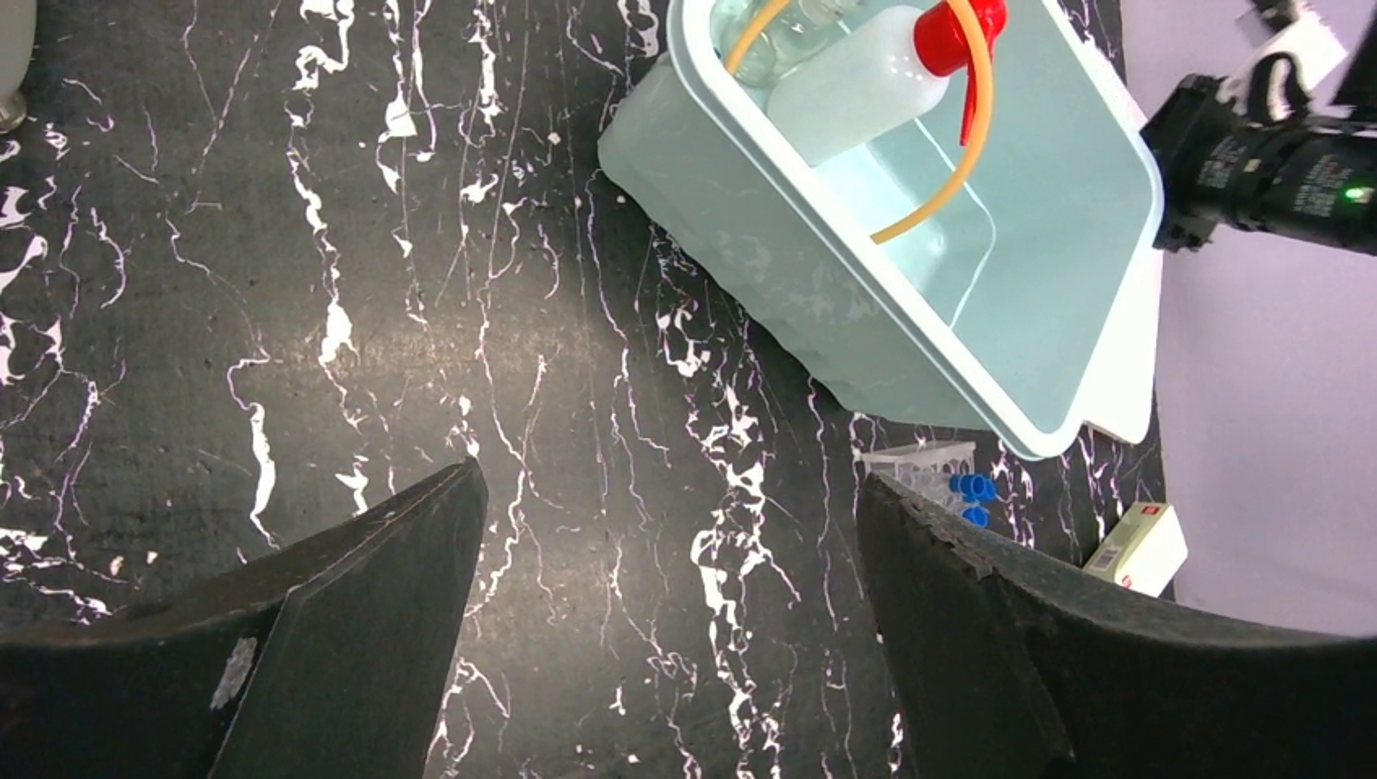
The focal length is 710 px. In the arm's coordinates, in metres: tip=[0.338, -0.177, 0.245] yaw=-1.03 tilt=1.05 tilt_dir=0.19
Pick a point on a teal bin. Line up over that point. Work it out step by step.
Teal bin: pixel (772, 215)
Where the gripper would land: (433, 460)
Offset right in the picture ≈ 0.119 m
Offset up in the picture ≈ 0.111 m
Picture right, in the arm's axes = (cos(yaw), sin(yaw)) = (cos(-1.03), sin(-1.03)) = (0.515, -0.857)
Picture up, in the arm's axes = (-sin(yaw), cos(yaw)) = (0.857, 0.515)
Move = offset right · picture right + offset up · picture up = 0.119 · (0.515, -0.857) + 0.111 · (0.857, 0.515) = (0.156, -0.045) m
Goal = tip + move = (0.338, -0.177) + (0.156, -0.045) = (0.494, -0.222) m
Distance to move = √(0.156² + (-0.045)²) = 0.162 m
Lined up already (within 0.02 m)? 0.162 ≥ 0.02, so no
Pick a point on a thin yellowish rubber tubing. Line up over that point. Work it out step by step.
Thin yellowish rubber tubing: pixel (983, 68)
Where the gripper would land: (433, 460)
Offset right in the picture ≈ 0.215 m
Offset up in the picture ≈ 0.188 m
Picture right, in the arm's axes = (cos(yaw), sin(yaw)) = (cos(-1.03), sin(-1.03)) = (0.515, -0.857)
Picture up, in the arm's axes = (-sin(yaw), cos(yaw)) = (0.857, 0.515)
Move = offset right · picture right + offset up · picture up = 0.215 · (0.515, -0.857) + 0.188 · (0.857, 0.515) = (0.272, -0.087) m
Goal = tip + move = (0.338, -0.177) + (0.272, -0.087) = (0.610, -0.264) m
Distance to move = √(0.272² + (-0.087)²) = 0.286 m
Lined up already (within 0.02 m)? 0.286 ≥ 0.02, so no
